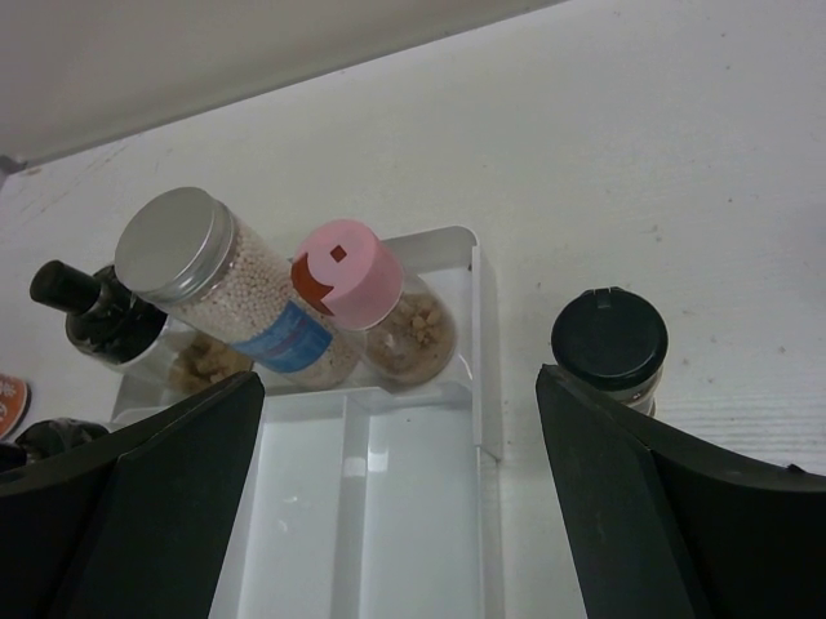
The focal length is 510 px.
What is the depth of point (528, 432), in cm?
28.5
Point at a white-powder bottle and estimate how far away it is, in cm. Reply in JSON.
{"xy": [187, 257], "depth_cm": 22.0}
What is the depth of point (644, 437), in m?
0.088
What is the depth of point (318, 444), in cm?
32.5
